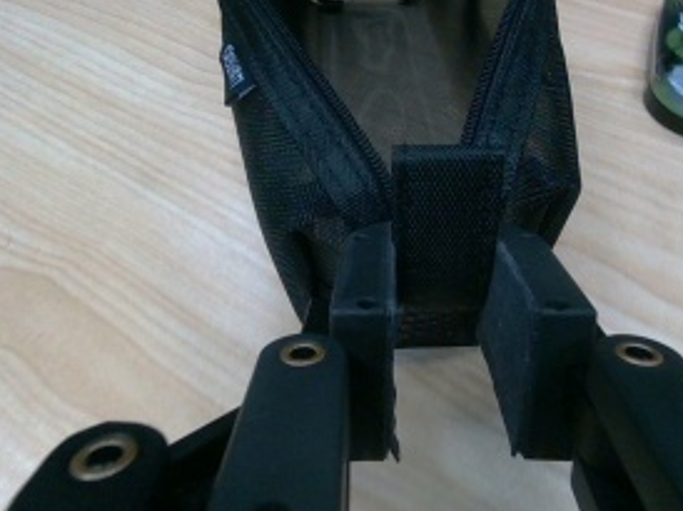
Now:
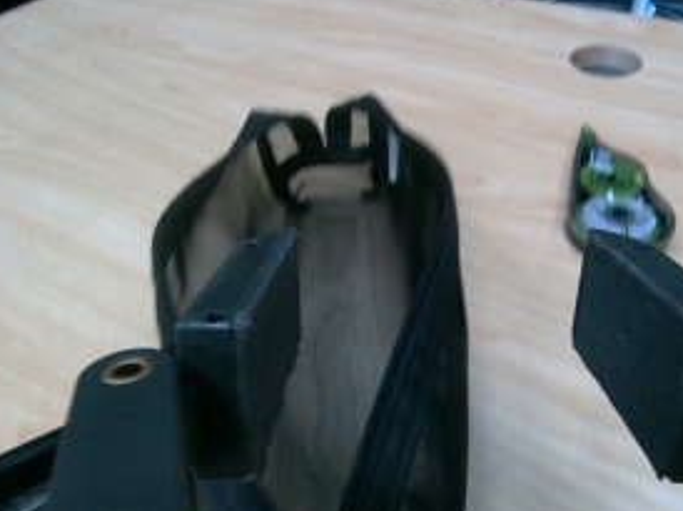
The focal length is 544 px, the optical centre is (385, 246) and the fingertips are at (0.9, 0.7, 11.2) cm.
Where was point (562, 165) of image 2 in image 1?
[640, 32]
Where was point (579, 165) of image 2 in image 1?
[665, 29]
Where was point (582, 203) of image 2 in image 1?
[669, 67]
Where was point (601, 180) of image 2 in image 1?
out of view
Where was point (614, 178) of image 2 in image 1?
out of view
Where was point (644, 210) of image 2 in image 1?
out of view
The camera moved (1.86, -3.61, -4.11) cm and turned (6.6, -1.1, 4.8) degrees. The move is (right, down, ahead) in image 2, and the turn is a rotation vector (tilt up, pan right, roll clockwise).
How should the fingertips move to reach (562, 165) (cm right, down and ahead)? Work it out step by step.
Same point in image 1: (640, 32)
Lens distortion: small
Corrected for the turn = (640, 32) rotated by (-6.6, 1.1, -4.8) degrees = (627, 80)
Disparity in y = 80 − 165 = -85 px
Pixels from centre = 80 − 246 = -166 px
Depth = (focal length × move down − pixels from centre × move ahead) ÷ disparity = (544 × (-3.61) − (-166) × (-4.11)) ÷ (-85) = (-1963.84 − 682.26) ÷ (-85) = -2646.1 ÷ (-85) = 31.1 cm
Right of the camera = (x − centre x) × depth ÷ focal length = (562 − 385) × 31.1 ÷ 544 = 10.1 cm
Down from the camera = (y − centre y) × depth ÷ focal length = (165 − 246) × 31.1 ÷ 544 = -4.6 cm
Offset = (right, down, depth) − fingertips = (10.1, -4.6, 31.1) − (0.9, 0.7, 11.2) = (9.2, -5.3, 19.9) cm
Between the fingers? no
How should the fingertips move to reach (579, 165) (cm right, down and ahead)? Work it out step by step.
Same point in image 1: (665, 29)
Lens distortion: small
Corrected for the turn = (665, 29) rotated by (-6.6, 1.1, -4.8) degrees = (651, 75)
Disparity in y = 75 − 165 = -90 px
Pixels from centre = 75 − 246 = -171 px
Depth = (focal length × move down − pixels from centre × move ahead) ÷ disparity = (544 × (-3.61) − (-171) × (-4.11)) ÷ (-90) = (-1963.84 − 702.81) ÷ (-90) = -2666.65 ÷ (-90) = 29.6 cm
Right of the camera = (x − centre x) × depth ÷ focal length = (579 − 385) × 29.6 ÷ 544 = 10.6 cm
Down from the camera = (y − centre y) × depth ÷ focal length = (165 − 246) × 29.6 ÷ 544 = -4.4 cm
Offset = (right, down, depth) − fingertips = (10.6, -4.4, 29.6) − (0.9, 0.7, 11.2) = (9.7, -5.1, 18.4) cm
Between the fingers? no
